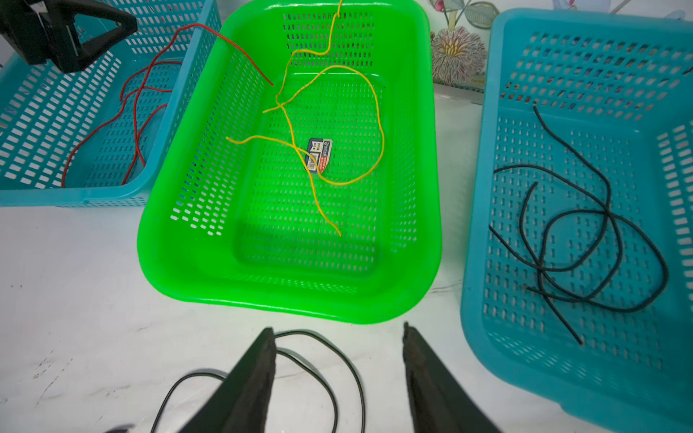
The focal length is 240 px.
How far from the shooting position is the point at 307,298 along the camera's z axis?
0.612 feet

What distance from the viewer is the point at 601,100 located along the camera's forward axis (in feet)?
1.002

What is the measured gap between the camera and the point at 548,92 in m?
0.315

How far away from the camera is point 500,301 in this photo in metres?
0.255

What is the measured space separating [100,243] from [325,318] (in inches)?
13.53

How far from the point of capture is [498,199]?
0.296m

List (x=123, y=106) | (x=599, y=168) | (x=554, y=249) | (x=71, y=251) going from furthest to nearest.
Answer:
(x=123, y=106) → (x=71, y=251) → (x=599, y=168) → (x=554, y=249)

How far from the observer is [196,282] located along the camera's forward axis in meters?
0.201

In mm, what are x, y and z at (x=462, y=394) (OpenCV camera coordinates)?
(33, 46, 64)

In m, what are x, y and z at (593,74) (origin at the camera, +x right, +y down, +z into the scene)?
(0.307, -0.148, 0.290)

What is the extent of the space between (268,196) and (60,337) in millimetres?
284

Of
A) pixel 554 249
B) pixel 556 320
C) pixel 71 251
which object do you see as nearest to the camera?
pixel 556 320

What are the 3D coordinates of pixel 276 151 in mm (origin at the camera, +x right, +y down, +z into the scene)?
(-89, -75, 348)

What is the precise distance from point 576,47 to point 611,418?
335 millimetres

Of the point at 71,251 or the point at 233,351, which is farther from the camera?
the point at 71,251

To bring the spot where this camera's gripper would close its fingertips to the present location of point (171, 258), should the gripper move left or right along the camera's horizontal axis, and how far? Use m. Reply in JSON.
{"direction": "left", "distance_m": 0.152}

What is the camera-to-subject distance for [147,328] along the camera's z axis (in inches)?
11.00

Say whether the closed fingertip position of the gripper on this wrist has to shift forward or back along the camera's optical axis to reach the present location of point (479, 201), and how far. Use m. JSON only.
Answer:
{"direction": "forward", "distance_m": 0.093}

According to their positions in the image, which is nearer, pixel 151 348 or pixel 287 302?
pixel 287 302

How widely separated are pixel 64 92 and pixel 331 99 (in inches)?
15.83

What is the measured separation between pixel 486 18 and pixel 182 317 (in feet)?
1.649

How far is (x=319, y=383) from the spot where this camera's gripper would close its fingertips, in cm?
19.1

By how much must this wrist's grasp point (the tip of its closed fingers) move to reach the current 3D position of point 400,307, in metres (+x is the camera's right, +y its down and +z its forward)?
(0.045, 0.017, 0.082)

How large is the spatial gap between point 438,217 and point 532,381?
0.366 ft

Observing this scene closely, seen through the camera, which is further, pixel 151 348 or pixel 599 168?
pixel 599 168

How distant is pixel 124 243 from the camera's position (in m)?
0.321

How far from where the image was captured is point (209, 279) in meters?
0.206
